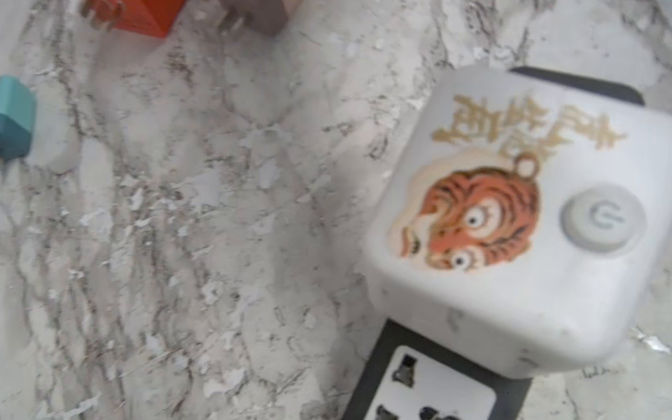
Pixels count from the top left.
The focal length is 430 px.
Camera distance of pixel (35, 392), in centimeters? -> It's 20.4 cm away.
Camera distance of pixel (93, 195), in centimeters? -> It's 24.5 cm away.
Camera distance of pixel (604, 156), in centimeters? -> It's 10.8 cm away.
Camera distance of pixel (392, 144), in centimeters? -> It's 22.2 cm away.
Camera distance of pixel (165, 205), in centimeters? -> It's 23.3 cm away.
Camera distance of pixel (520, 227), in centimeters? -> It's 10.4 cm away.
